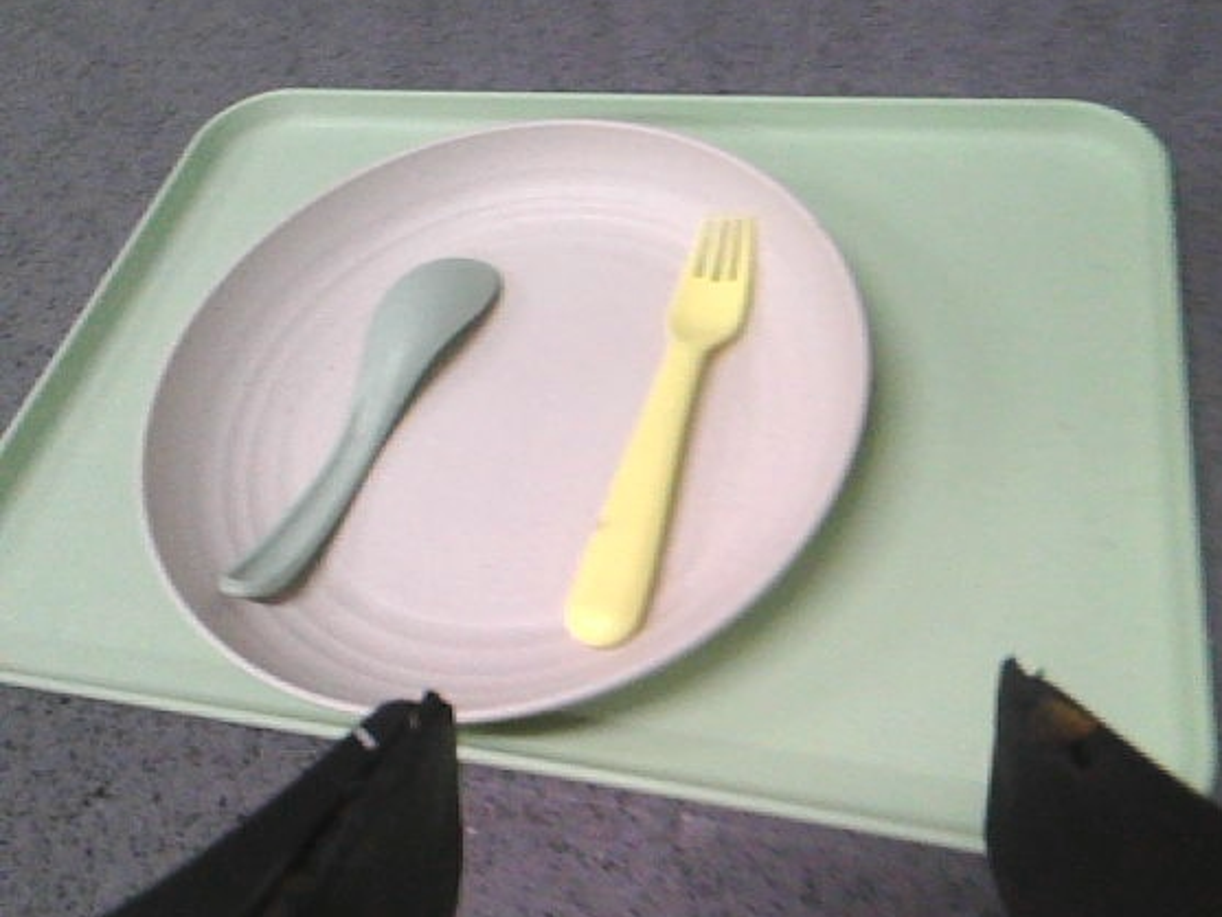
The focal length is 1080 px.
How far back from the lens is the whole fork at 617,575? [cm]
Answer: 30.8 centimeters
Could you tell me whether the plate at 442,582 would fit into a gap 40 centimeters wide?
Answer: yes
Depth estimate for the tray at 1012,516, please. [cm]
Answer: 31.0 centimeters
